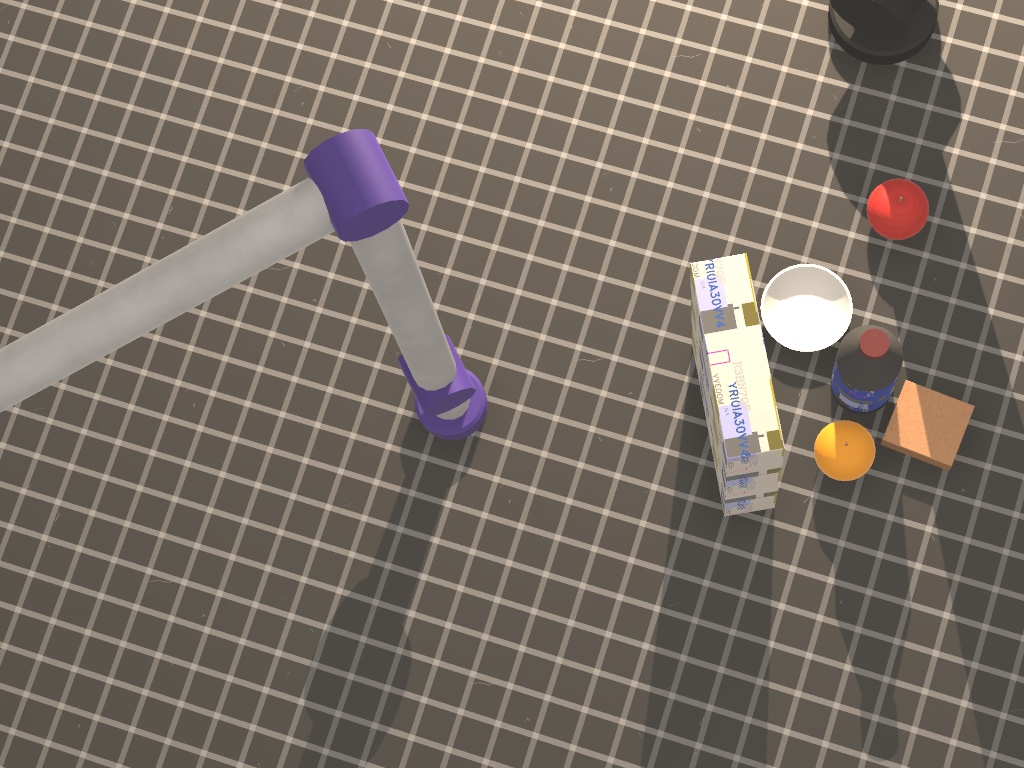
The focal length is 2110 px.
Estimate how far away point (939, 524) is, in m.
2.279
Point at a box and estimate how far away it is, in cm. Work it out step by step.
Pixel: (927, 425)
Endpoints: (893, 412), (961, 438)
Apparent span = √((961 − 893)² + (438 − 412)²) = 73 px
Actual span ≈ 7.8 cm
Distance from the camera = focal length × actual span / apparent span = 2110 × 7.8 / 73 = 225.5 cm
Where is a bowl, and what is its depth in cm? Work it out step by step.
Pixel: (806, 307)
Endpoints: (807, 264), (807, 351)
Apparent span = 351 − 264 = 87 px
Actual span ≈ 9.8 cm
Distance from the camera = focal length × actual span / apparent span = 2110 × 9.8 / 87 = 237.7 cm
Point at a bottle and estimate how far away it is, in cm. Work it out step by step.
Pixel: (866, 369)
Endpoints: (835, 362), (897, 377)
Apparent span = √((897 − 835)² + (377 − 362)²) = 64 px
Actual span ≈ 6.6 cm
Distance from the camera = focal length × actual span / apparent span = 2110 × 6.6 / 64 = 217.6 cm
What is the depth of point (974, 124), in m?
2.379
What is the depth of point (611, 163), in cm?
240.7
